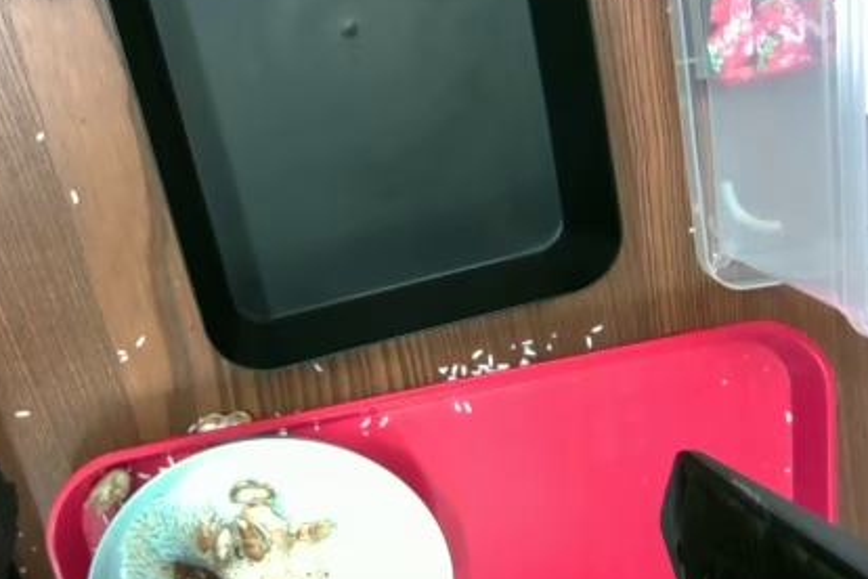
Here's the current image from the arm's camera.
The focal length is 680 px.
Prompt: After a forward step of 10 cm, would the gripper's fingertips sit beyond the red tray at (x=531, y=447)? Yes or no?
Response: No.

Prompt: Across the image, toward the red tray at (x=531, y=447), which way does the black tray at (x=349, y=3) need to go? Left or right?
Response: Right.

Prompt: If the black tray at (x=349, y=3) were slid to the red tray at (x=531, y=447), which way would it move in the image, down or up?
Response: Down.

